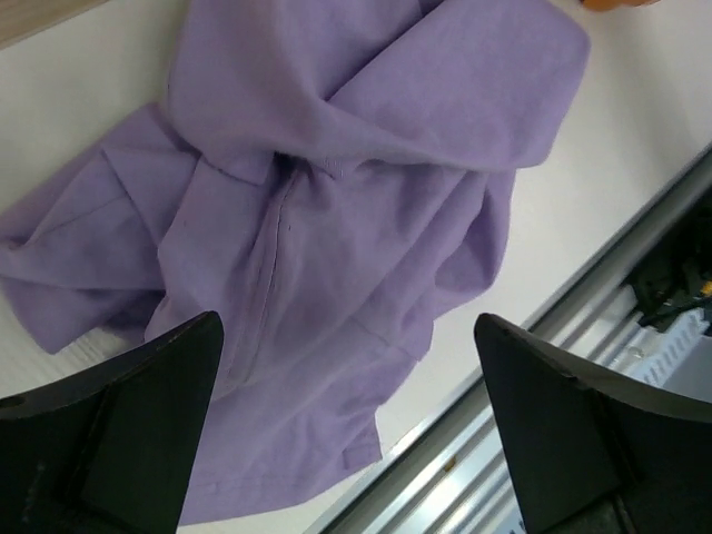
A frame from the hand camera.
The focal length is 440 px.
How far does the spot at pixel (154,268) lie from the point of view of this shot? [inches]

7.7 in

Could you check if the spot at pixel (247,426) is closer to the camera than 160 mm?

no

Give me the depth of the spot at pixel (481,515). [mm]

327 mm

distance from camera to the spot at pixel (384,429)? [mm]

290 mm

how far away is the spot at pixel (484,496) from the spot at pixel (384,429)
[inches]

4.3 in

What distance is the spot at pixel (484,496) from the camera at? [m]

0.327 m

